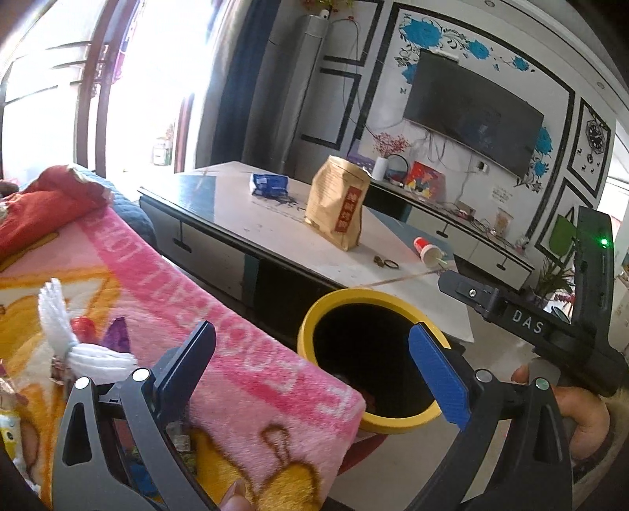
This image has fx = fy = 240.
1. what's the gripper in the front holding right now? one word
nothing
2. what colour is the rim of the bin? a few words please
it's yellow
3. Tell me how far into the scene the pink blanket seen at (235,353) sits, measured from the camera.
21.9 centimeters
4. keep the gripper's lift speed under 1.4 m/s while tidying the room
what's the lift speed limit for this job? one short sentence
the lift speed should stay under 1.4 m/s.
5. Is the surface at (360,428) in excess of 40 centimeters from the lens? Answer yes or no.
No
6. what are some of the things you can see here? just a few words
tv, paper bag, bin, blanket, table, scissors
